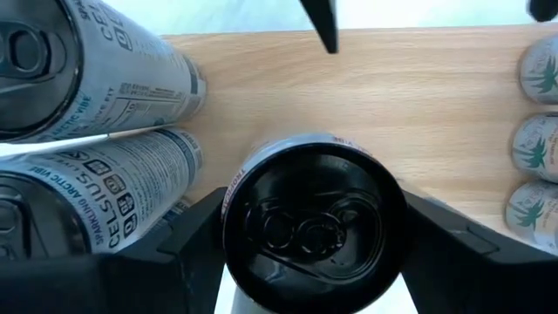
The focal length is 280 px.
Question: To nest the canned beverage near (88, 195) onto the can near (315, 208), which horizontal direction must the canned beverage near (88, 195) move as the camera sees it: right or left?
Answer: Right

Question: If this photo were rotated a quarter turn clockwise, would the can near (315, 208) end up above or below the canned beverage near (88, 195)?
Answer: Below

